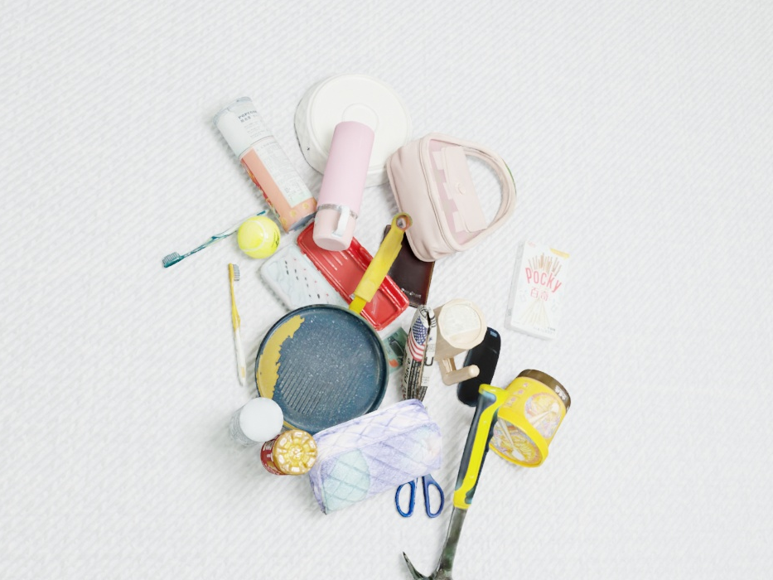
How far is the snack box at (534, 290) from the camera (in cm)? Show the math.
Opposite edges: (545, 247), (529, 335)
True span across the view ~ 15.0 cm
Span in pixels = sqrt((545 - 529)**2 + (335 - 247)**2) = 89 px
Focal length ~ 760 px
Distance from the camera = focal length * true span / span in pixels = 760 * 15.0 / 89 = 128.1 cm
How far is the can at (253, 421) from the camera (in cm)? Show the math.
Opposite edges: (230, 421), (283, 421)
True span across the view ~ 7.3 cm
Span in pixels = 283 - 230 = 53 px
Distance from the camera = focal length * true span / span in pixels = 760 * 7.3 / 53 = 104.7 cm
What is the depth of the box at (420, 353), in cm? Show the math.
Opposite edges: (424, 305), (414, 399)
True span across the view ~ 14.2 cm
Span in pixels = sqrt((424 - 414)**2 + (399 - 305)**2) = 95 px
Distance from the camera = focal length * true span / span in pixels = 760 * 14.2 / 95 = 113.6 cm
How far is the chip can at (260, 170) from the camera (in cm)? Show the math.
Opposite edges: (228, 104), (305, 222)
True span across the view ~ 22.1 cm
Span in pixels = sqrt((305 - 228)**2 + (222 - 104)**2) = 141 px
Distance from the camera = focal length * true span / span in pixels = 760 * 22.1 / 141 = 119.1 cm
